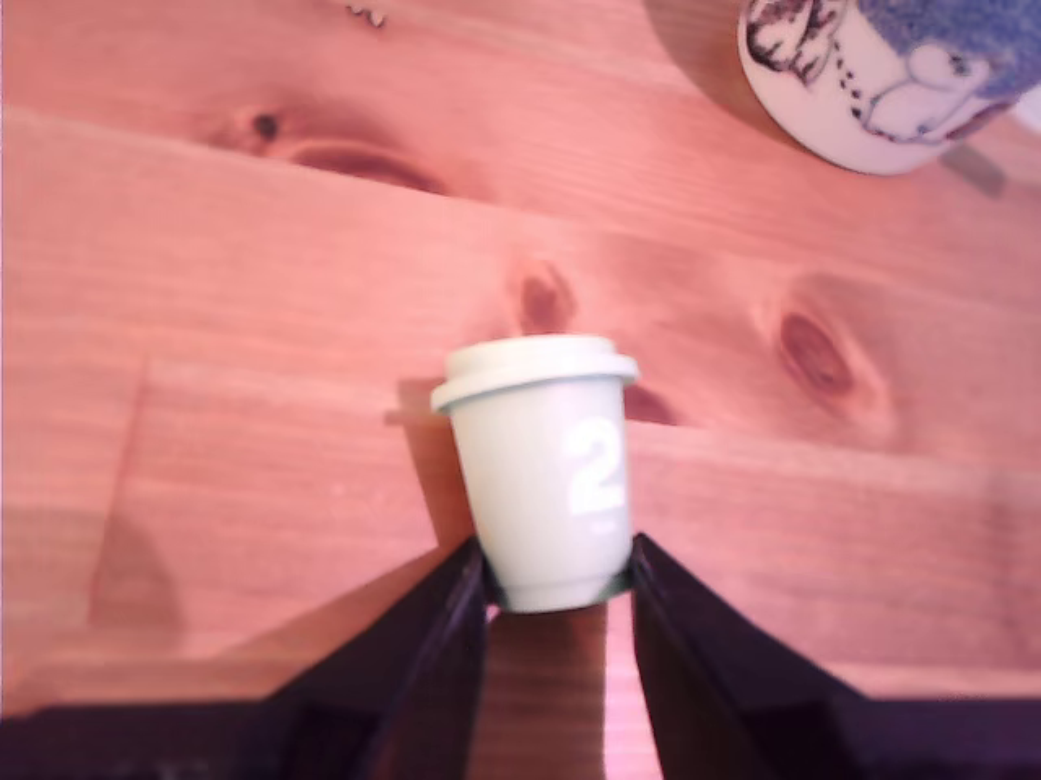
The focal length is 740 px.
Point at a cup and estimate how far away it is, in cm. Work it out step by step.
Pixel: (532, 402)
Edges: (534, 337), (534, 611)
Size in the image = 611 - 337 = 274 px
True size ~ 4.3 cm
Depth = focal length * true size / size in the image = 740 * 4.3 / 274 = 11.6 cm
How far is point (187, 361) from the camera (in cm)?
13.4
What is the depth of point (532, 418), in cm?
11.3
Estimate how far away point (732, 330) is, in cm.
17.1
